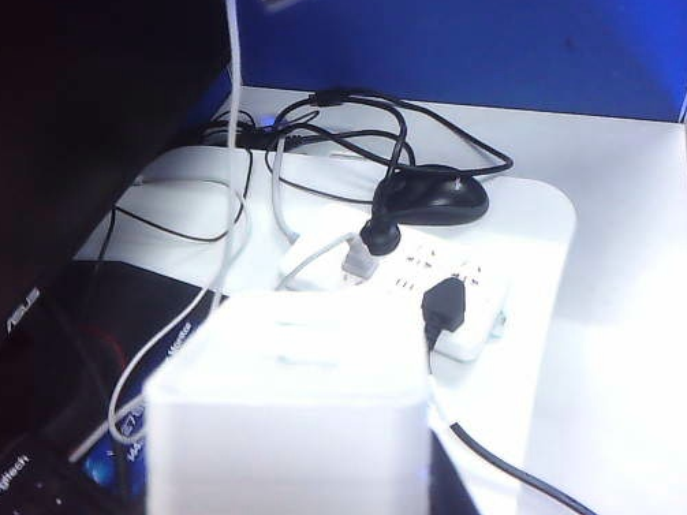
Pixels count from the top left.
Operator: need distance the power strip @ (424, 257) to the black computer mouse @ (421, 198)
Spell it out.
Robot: seven centimetres
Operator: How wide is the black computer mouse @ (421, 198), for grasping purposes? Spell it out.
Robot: five centimetres
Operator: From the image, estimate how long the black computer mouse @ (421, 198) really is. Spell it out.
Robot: ten centimetres
